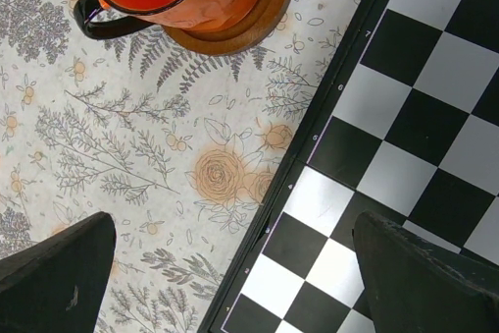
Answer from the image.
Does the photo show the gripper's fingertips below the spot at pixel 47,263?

no

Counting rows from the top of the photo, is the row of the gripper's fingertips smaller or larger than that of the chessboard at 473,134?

larger

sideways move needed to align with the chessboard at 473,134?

right 0.138 metres

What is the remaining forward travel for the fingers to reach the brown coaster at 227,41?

0.180 metres

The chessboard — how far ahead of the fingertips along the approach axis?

0.091 metres

